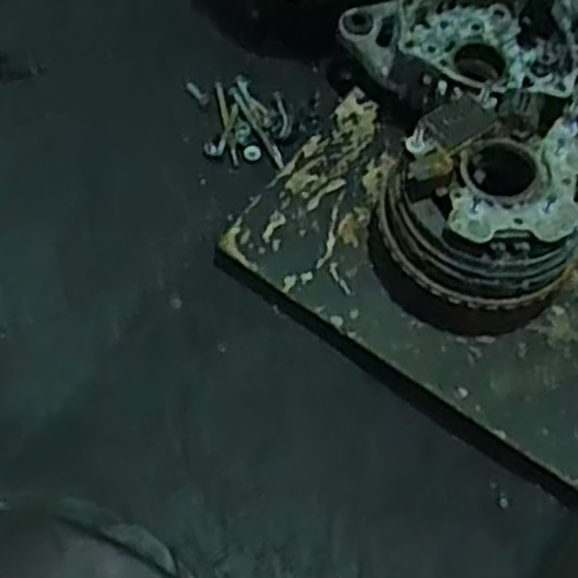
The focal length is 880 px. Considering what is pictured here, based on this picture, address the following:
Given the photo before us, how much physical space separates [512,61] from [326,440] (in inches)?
12.24

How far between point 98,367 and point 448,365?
219 mm

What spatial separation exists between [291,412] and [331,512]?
6.5 cm

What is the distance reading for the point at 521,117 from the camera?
1.662ft

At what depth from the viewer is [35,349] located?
0.563 meters

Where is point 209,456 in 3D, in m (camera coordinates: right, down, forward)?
(-0.048, 0.100, 0.535)

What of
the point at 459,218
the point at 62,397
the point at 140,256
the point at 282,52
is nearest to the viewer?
the point at 459,218

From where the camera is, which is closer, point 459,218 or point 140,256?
point 459,218

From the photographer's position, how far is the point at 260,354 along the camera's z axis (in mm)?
569

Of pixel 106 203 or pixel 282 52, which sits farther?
pixel 282 52

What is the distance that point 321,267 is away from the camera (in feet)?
1.886

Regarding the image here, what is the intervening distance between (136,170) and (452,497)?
313 mm

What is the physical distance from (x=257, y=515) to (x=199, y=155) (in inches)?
10.30

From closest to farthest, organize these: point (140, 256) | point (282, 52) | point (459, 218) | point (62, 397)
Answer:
point (459, 218) < point (62, 397) < point (140, 256) < point (282, 52)

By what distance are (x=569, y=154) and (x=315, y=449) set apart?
0.229 m

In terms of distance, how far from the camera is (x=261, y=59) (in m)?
0.686

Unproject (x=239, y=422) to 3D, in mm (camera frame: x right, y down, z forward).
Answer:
(-30, 81, 545)

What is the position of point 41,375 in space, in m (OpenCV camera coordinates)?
(-0.155, 0.054, 0.553)

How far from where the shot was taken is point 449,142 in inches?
19.92

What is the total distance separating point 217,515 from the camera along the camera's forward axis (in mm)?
520

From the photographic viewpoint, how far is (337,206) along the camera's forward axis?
1.959ft

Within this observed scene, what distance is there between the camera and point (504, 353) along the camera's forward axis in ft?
1.830
